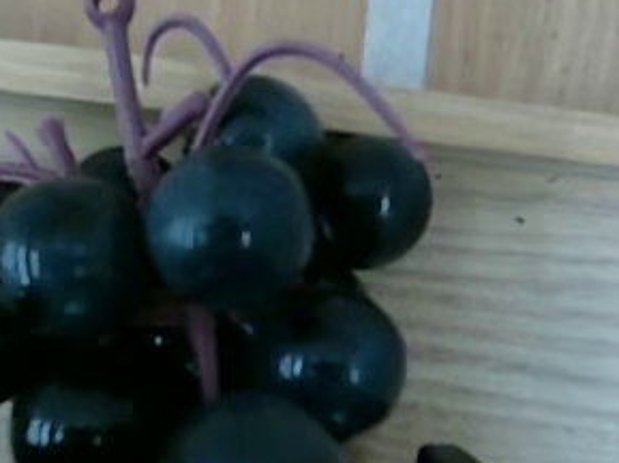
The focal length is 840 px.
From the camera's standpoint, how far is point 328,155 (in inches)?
4.89

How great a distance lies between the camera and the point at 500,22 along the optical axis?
15.5cm

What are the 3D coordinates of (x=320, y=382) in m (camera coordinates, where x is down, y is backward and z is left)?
(0.019, -0.105, -0.001)

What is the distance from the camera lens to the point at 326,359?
0.347ft

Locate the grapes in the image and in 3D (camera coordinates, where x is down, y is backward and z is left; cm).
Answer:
[195, 380], at (2.0, -11.2, 1.5)

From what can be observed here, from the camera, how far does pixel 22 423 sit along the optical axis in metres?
0.11

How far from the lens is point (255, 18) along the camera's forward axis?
0.510 feet

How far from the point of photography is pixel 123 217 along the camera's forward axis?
0.10 meters

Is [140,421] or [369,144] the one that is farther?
[369,144]

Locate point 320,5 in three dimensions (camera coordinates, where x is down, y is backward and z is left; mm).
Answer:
(-42, -156, -2)

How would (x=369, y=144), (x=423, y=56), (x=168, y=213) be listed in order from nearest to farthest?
1. (x=168, y=213)
2. (x=369, y=144)
3. (x=423, y=56)

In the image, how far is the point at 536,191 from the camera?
0.477 ft

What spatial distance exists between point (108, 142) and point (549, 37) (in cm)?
8.2

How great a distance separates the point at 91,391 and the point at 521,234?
0.08 metres

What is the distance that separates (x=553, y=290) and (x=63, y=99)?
88 millimetres

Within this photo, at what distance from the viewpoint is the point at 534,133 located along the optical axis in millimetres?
131

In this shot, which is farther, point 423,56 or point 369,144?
point 423,56

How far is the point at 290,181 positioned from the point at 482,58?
0.223 ft
